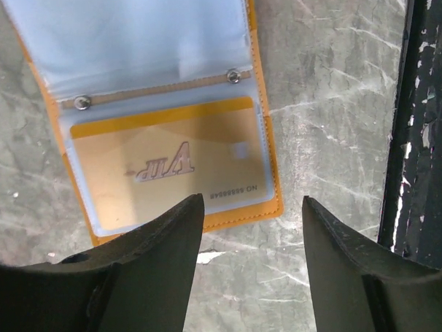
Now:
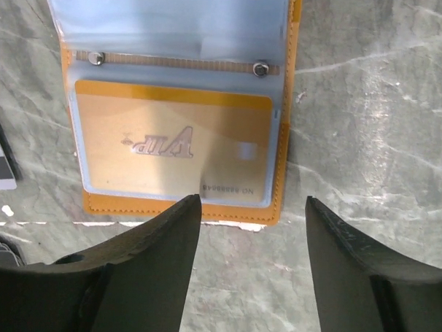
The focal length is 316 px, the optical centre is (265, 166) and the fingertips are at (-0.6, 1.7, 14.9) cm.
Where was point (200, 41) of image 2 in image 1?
[177, 65]
